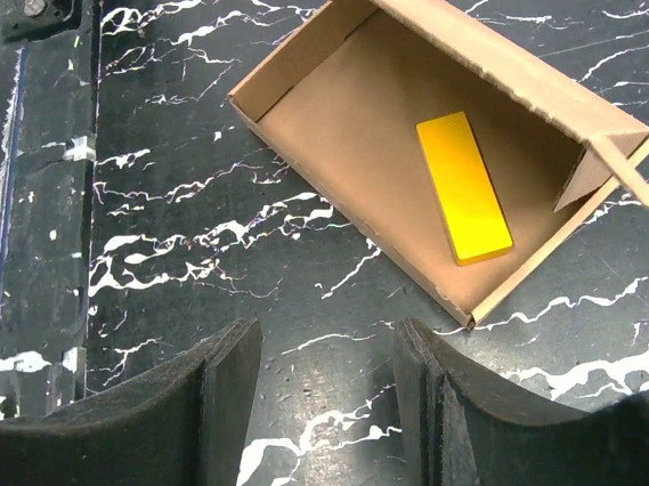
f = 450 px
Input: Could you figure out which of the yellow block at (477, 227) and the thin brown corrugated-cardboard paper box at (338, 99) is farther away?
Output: The thin brown corrugated-cardboard paper box
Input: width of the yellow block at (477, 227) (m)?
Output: 0.03 meters
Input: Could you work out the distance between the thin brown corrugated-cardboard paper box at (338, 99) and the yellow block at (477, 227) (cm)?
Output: 13 centimeters
